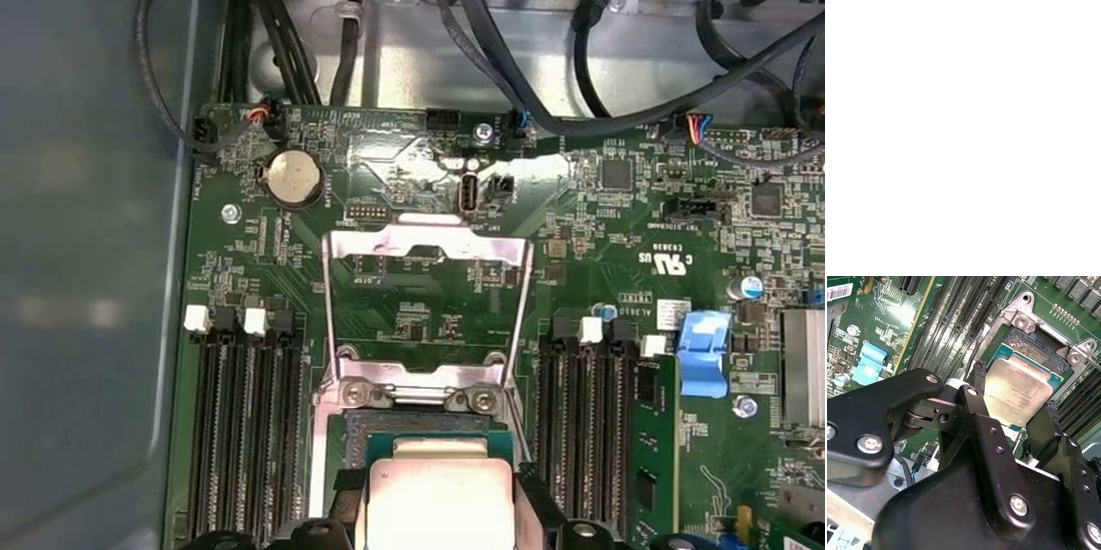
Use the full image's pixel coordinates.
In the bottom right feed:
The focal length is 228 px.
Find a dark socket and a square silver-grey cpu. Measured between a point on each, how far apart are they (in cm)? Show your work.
Dark socket: pixel (1034, 343), depth: about 15.9 cm
Square silver-grey cpu: pixel (1021, 395), depth: about 14.5 cm
Difference in the image plane: about 3.9 cm
Depth difference = 15.9 - 14.5 = 1.4 cm
Distance = sqrt(difference in the image plane^2 + depth difference^2) = sqrt(3.9^2 + 1.4^2) = 4.1 cm
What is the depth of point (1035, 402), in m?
0.148
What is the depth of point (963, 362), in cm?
17.0
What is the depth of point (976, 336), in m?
0.159
